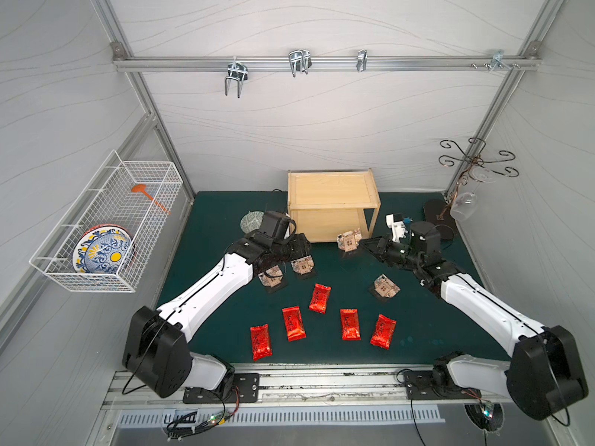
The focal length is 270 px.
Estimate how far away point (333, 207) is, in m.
0.91
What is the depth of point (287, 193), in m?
0.92
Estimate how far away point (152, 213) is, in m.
0.67
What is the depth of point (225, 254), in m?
0.56
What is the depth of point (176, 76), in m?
0.87
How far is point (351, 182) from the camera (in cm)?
99.4
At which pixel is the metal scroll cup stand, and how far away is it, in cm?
(446, 161), 87.7 cm
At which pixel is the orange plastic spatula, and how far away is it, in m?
(138, 187), 0.799 m
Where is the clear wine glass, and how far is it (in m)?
(465, 203), 0.909 m
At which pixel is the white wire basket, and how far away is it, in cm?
(133, 202), 77.4 cm
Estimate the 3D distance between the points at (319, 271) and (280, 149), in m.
0.51
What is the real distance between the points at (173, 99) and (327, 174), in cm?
59.7
